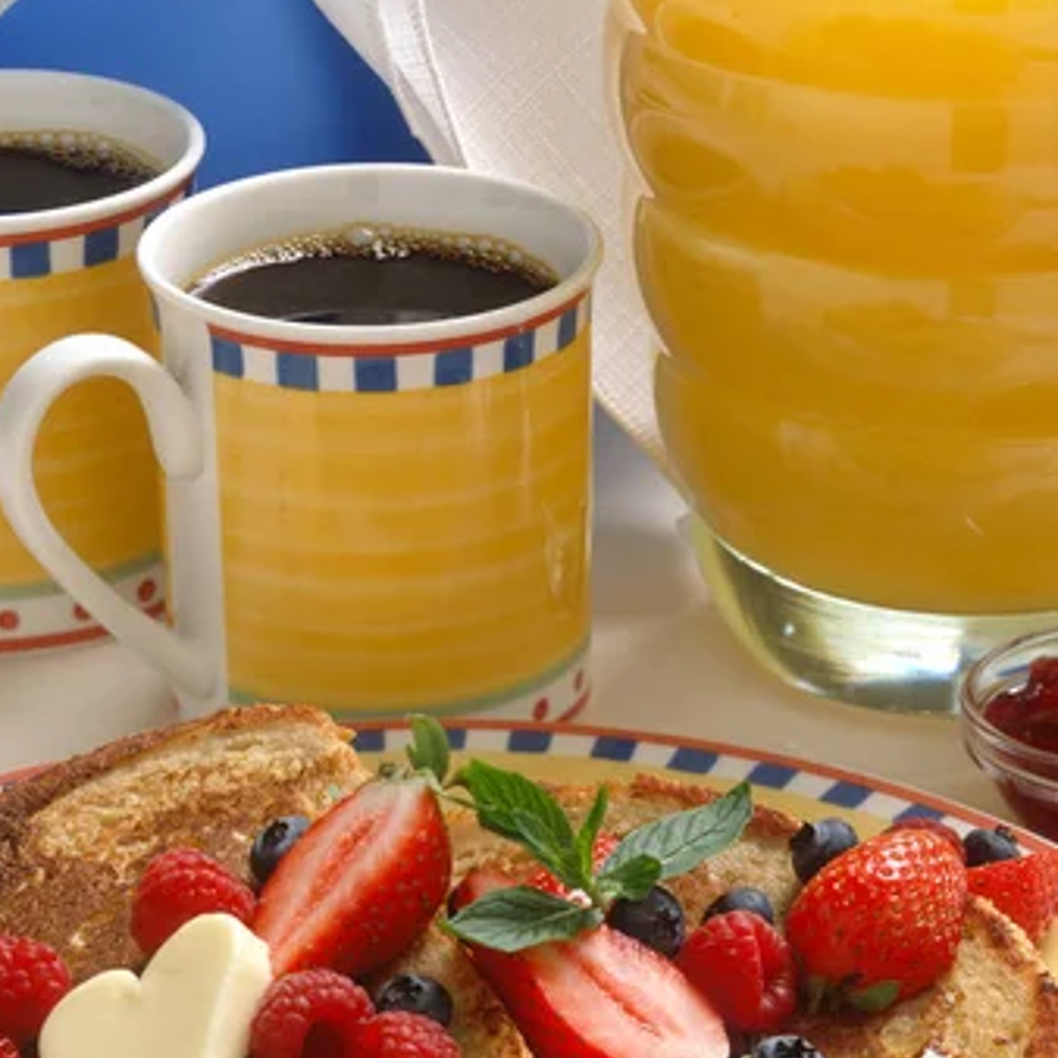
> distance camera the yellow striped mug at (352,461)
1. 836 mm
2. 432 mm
1
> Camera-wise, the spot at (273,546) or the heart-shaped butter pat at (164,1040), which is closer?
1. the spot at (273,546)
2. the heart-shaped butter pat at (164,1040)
2
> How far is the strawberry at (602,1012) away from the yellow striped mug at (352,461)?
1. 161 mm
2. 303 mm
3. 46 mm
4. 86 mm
1
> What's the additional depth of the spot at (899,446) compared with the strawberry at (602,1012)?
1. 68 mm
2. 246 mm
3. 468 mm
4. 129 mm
4
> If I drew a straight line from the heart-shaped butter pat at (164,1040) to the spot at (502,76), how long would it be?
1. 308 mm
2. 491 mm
1
